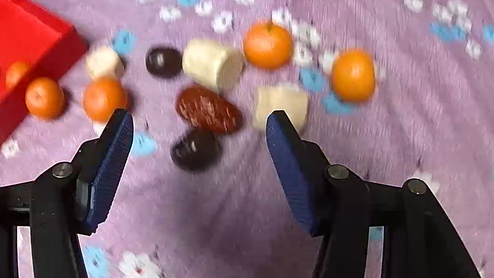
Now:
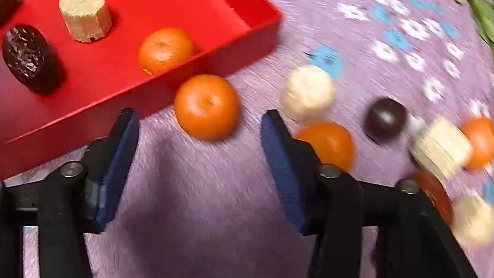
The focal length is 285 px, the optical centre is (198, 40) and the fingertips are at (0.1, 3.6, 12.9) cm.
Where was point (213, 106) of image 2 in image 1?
[41, 96]
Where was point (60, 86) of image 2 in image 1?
out of view
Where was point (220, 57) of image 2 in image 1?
[46, 67]
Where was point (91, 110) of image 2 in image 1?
out of view
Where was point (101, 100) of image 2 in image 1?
out of view
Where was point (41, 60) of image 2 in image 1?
out of view
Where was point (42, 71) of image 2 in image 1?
out of view
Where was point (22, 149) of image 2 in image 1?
out of view
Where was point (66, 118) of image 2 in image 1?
out of view
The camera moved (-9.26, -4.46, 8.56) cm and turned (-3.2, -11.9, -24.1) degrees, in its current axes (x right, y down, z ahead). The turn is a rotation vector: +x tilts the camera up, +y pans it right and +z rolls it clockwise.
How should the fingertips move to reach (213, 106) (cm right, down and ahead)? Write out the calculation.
Match in image 1: (41, 96)
Lens distortion: too large to triangulate
Depth ≈ 13.4 cm
Right of the camera = (x - centre x) · depth / focal length = (213 - 198) · 13.4 / 285 = 0.7 cm
Down from the camera = (y - centre y) · depth / focal length = (106 - 40) · 13.4 / 285 = 3.1 cm
From the fingertips = (right, down, depth) - fingertips = (0.7, 3.1, 13.4) - (0.1, 3.6, 12.9) = (0.6, -0.5, 0.5) cm
Between the fingers? maybe
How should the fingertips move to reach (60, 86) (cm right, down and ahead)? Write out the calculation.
Match in image 1: out of view, so can't triangulate
Depth ≈ 16.6 cm
Right of the camera ≈ -8.9 cm
Down from the camera ≈ 2.9 cm
From the fingertips = (right, down, depth) - fingertips = (-8.9, 2.9, 16.6) - (0.1, 3.6, 12.9) = (-9.0, -0.7, 3.7) cm
Between the fingers? no
